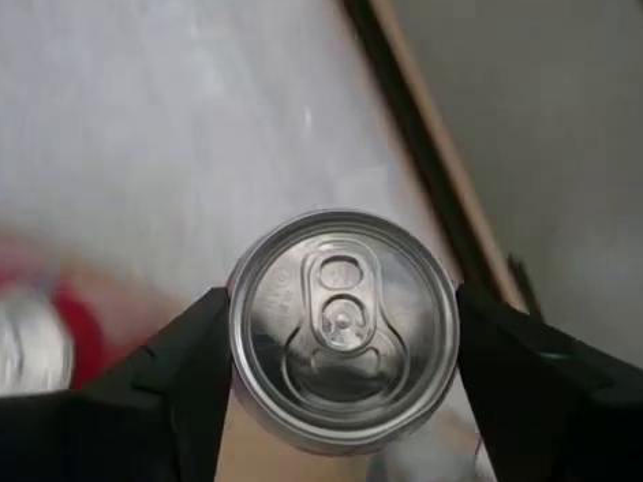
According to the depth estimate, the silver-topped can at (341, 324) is 4.1 inches from the camera.
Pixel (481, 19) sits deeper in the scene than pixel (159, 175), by 37.5 inches.
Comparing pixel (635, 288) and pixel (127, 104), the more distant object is pixel (635, 288).
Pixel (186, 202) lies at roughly 13.5 inches from the camera.
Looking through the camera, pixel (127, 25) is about 14.3 inches away.
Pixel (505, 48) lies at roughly 50.6 inches from the camera.
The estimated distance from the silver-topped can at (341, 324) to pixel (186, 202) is 10.6 inches.
